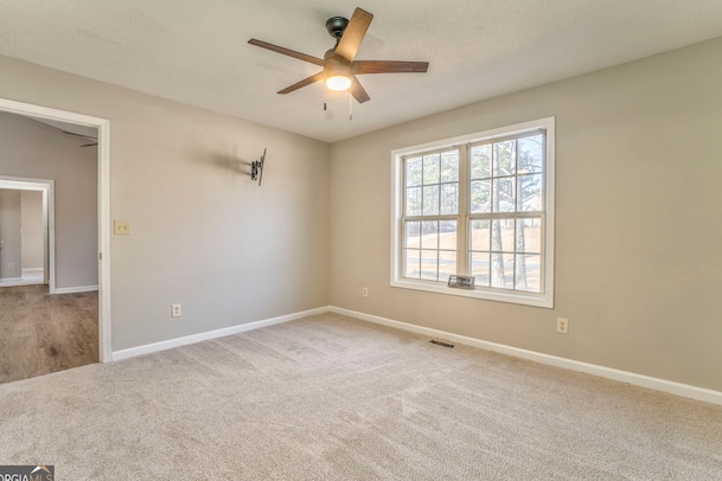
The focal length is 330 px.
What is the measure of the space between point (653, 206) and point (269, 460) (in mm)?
3054

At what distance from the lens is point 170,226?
129 inches

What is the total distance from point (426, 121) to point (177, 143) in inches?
105

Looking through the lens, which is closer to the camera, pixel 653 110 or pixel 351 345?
pixel 653 110

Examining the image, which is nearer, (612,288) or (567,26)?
(567,26)

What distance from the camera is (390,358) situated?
120 inches

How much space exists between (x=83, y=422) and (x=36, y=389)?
0.80 metres

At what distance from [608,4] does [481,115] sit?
1422 millimetres

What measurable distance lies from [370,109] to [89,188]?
6.41 m

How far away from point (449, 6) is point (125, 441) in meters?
3.06

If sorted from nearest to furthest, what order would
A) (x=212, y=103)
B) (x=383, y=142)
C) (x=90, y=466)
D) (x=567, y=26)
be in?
(x=90, y=466)
(x=567, y=26)
(x=212, y=103)
(x=383, y=142)

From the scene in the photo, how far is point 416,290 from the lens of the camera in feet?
12.6

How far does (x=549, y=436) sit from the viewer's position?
1887mm

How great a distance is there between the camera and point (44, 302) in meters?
5.30

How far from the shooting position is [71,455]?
5.50 ft

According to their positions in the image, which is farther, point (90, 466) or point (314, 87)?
point (314, 87)

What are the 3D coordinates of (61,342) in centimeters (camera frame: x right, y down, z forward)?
(-314, 107, 342)

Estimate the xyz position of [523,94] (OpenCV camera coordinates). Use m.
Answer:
(1.49, -1.34, 3.02)

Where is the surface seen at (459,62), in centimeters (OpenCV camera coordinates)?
(75, -137, 251)

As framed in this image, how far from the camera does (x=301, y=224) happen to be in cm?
447

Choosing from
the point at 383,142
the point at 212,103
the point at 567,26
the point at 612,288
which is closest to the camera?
the point at 567,26

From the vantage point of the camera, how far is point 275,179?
4.14 m

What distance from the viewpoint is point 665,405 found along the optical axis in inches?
87.7
